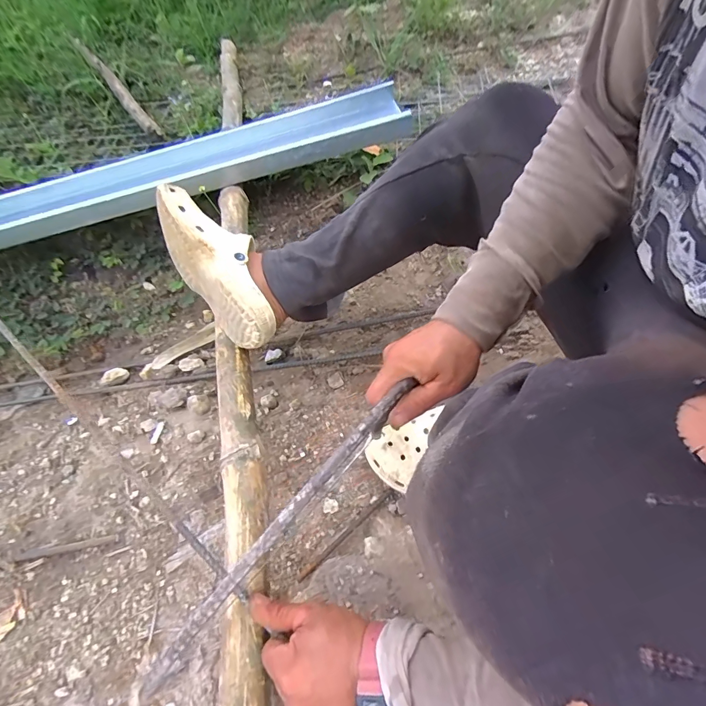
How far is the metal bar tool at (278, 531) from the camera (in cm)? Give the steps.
Edges: (407, 378), (140, 696)
Physical size parallel to the image plane: about 33.1 cm
Apparent size = sqrt((407 - 140)^2 + (696 - 378)^2) = 415 px
Focal length: about 380 px
Depth = focal length * physical size / apparent size = 380 * 33.1 / 415 = 30.3 cm
